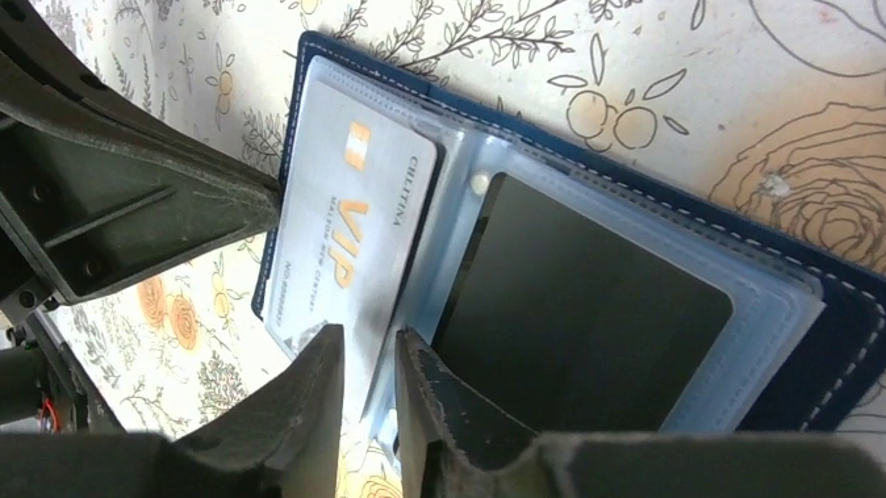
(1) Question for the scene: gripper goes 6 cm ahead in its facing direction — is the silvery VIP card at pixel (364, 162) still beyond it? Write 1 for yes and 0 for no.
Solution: 0
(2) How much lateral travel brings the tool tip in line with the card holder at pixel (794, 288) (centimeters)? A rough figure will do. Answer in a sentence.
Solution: That's 6 cm right.
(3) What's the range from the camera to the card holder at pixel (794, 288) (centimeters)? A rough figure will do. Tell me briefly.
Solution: 9 cm.
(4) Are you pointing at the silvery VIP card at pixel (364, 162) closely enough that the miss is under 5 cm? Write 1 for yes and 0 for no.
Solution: 1
